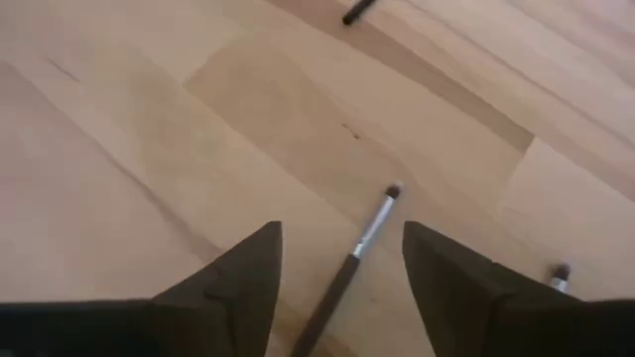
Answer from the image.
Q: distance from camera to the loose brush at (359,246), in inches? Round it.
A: Approx. 6 in.
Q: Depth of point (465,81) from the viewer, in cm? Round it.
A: Approx. 17 cm.
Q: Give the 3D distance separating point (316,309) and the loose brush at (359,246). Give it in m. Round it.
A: Approx. 0.03 m.
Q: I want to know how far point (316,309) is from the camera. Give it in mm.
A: Approx. 138 mm.
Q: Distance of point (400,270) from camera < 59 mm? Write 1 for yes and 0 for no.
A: 0
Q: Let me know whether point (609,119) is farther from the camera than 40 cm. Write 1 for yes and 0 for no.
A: 0
